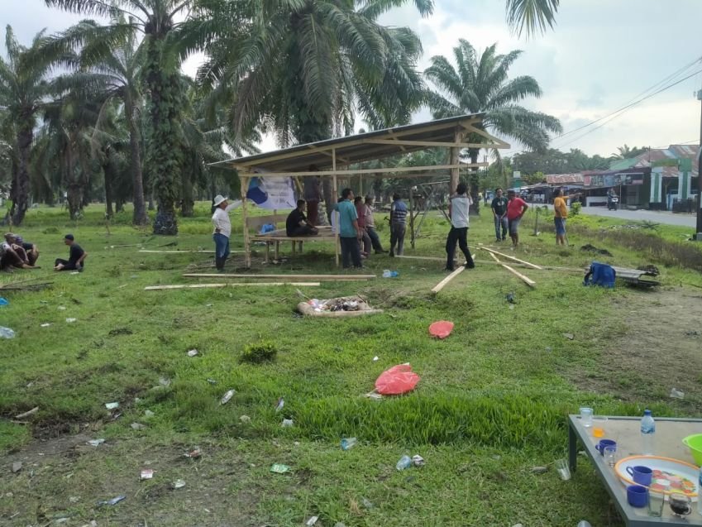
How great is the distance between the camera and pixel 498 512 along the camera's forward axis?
3.02m

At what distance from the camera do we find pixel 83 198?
41830mm

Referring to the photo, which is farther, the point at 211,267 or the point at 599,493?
the point at 211,267

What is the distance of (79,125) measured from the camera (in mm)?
28949

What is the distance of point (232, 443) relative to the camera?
13.0 ft

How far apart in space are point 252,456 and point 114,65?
975 inches

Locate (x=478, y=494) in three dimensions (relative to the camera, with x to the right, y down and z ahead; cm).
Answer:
(77, 139, 319)

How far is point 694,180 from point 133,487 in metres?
48.2

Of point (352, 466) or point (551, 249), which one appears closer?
point (352, 466)

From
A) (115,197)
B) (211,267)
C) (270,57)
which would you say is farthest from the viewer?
(115,197)

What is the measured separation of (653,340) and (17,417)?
6.30 m

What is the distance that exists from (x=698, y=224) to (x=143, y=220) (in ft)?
79.1

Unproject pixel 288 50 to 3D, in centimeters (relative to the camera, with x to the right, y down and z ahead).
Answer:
(-176, -605, 1500)

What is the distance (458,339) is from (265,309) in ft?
10.4

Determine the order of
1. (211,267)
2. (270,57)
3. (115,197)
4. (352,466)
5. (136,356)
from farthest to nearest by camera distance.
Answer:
(115,197) → (270,57) → (211,267) → (136,356) → (352,466)

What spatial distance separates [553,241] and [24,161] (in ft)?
81.8

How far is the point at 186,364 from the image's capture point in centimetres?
565

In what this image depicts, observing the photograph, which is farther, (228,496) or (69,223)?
(69,223)

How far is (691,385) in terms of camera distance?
4599mm

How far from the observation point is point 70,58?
70.3ft

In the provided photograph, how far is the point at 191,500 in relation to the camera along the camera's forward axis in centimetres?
327

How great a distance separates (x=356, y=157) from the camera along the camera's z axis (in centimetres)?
1447

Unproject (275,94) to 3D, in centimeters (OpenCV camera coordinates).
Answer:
(-246, -552, 1733)
